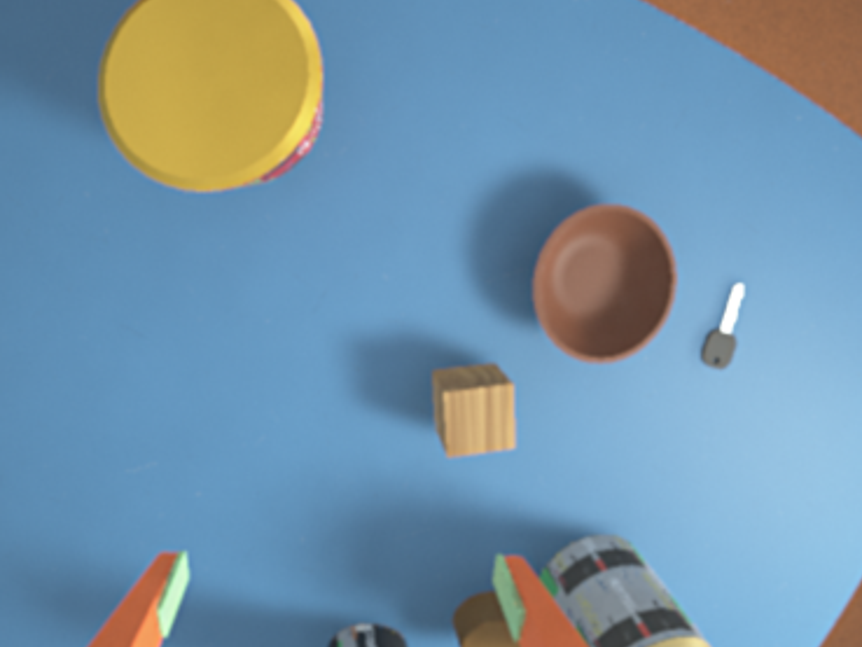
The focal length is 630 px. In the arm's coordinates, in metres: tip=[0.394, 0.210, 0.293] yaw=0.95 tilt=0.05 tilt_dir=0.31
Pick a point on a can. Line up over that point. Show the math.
Can: pixel (211, 82)
Going straight down, the gripper lands at: (328, 322)
Offset right in the image ≈ -0.039 m
Offset up in the image ≈ 0.103 m
Image right, in the arm's axes = (cos(yaw), sin(yaw)) = (cos(0.95), sin(0.95)) = (0.582, 0.813)
Image up, in the arm's axes = (-sin(yaw), cos(yaw)) = (-0.813, 0.582)
Move = offset right · image right + offset up · image up = -0.039 · (0.582, 0.813) + 0.103 · (-0.813, 0.582) = (-0.106, 0.028) m
Goal = tip + move = (0.394, 0.210) + (-0.106, 0.028) = (0.288, 0.238) m
Length of the move = √((-0.106)² + 0.028²) = 0.110 m
Lined up to begin with (within 0.02 m)? 0.110 ≥ 0.02, so no
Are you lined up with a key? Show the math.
Key: pixel (723, 337)
Going straight down, the gripper lands at: (328, 322)
Offset right in the image ≈ 0.230 m
Offset up in the image ≈ -0.005 m
Image right, in the arm's axes = (cos(yaw), sin(yaw)) = (cos(0.95), sin(0.95)) = (0.582, 0.813)
Image up, in the arm's axes = (-sin(yaw), cos(yaw)) = (-0.813, 0.582)
Move = offset right · image right + offset up · image up = 0.230 · (0.582, 0.813) + (-0.005) · (-0.813, 0.582) = (0.138, 0.184) m
Goal = tip + move = (0.394, 0.210) + (0.138, 0.184) = (0.532, 0.394) m
Length of the move = √(0.138² + 0.184²) = 0.230 m
Lined up (within 0.02 m)? 0.230 ≥ 0.02, so no
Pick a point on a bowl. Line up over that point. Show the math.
Bowl: pixel (606, 283)
Going straight down, the gripper lands at: (328, 322)
Offset right in the image ≈ 0.146 m
Offset up in the image ≈ 0.024 m
Image right, in the arm's axes = (cos(yaw), sin(yaw)) = (cos(0.95), sin(0.95)) = (0.582, 0.813)
Image up, in the arm's axes = (-sin(yaw), cos(yaw)) = (-0.813, 0.582)
Move = offset right · image right + offset up · image up = 0.146 · (0.582, 0.813) + 0.024 · (-0.813, 0.582) = (0.065, 0.133) m
Goal = tip + move = (0.394, 0.210) + (0.065, 0.133) = (0.459, 0.343) m
Length of the move = √(0.065² + 0.133²) = 0.148 m
Lined up to begin with (within 0.02 m)? 0.148 ≥ 0.02, so no
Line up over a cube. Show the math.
Cube: pixel (473, 409)
Going straight down, the gripper lands at: (328, 322)
Offset right in the image ≈ 0.069 m
Offset up in the image ≈ -0.034 m
Image right, in the arm's axes = (cos(yaw), sin(yaw)) = (cos(0.95), sin(0.95)) = (0.582, 0.813)
Image up, in the arm's axes = (-sin(yaw), cos(yaw)) = (-0.813, 0.582)
Move = offset right · image right + offset up · image up = 0.069 · (0.582, 0.813) + (-0.034) · (-0.813, 0.582) = (0.068, 0.036) m
Goal = tip + move = (0.394, 0.210) + (0.068, 0.036) = (0.462, 0.246) m
Length of the move = √(0.068² + 0.036²) = 0.077 m
Lined up to begin with (within 0.02 m)? 0.077 ≥ 0.02, so no
